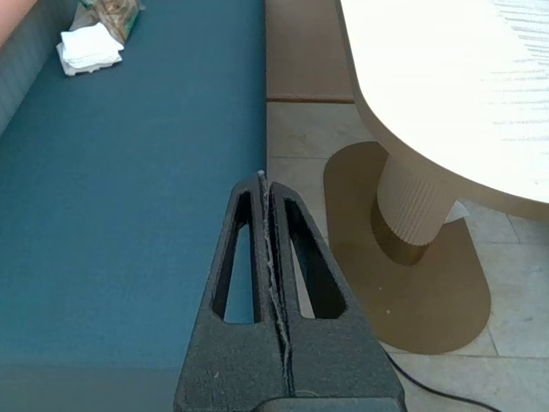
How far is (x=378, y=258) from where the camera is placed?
1.268 m

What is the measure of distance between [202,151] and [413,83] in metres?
0.462

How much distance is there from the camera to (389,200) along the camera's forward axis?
1.154 metres

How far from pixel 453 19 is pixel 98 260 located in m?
0.588

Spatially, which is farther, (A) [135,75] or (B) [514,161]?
(A) [135,75]

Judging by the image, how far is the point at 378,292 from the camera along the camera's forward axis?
1193mm

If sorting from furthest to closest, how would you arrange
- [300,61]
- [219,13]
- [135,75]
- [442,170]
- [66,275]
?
[300,61] > [219,13] > [135,75] > [66,275] > [442,170]

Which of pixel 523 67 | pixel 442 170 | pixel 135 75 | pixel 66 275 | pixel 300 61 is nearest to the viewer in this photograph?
pixel 442 170

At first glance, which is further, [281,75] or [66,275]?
[281,75]

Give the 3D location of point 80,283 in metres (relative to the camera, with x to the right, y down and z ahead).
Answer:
(-0.291, 0.116, 0.623)

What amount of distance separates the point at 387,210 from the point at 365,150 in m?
0.454

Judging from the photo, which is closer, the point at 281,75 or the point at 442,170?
the point at 442,170

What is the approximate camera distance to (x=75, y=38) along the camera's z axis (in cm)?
101.2

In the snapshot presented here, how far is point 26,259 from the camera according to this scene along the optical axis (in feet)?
2.111

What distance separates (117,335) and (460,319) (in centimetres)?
91.3

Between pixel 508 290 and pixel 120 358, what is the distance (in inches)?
43.01

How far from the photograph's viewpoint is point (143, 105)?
91.9cm

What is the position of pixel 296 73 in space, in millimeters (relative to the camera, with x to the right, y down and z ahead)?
(83, -522, 1737)

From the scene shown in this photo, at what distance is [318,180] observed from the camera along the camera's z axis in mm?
1483

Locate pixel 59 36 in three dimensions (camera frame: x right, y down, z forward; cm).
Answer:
(-56.6, -45.0, 108.6)

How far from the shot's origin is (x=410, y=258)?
4.019 feet

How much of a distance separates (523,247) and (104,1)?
134.8 centimetres

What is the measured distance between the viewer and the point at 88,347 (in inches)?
22.22
